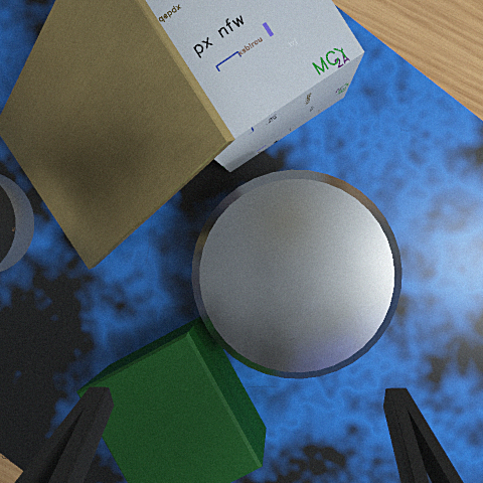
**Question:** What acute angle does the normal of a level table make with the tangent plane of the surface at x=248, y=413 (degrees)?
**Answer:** 0°

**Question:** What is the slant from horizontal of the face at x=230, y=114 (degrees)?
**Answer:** 0°

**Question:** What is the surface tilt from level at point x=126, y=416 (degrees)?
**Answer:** 0°

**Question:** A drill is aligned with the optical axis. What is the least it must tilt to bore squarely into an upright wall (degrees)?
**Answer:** 83°

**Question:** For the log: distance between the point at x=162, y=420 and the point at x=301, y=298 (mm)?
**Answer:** 75 millimeters

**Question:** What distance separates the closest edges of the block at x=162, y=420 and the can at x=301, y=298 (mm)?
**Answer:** 6 millimeters

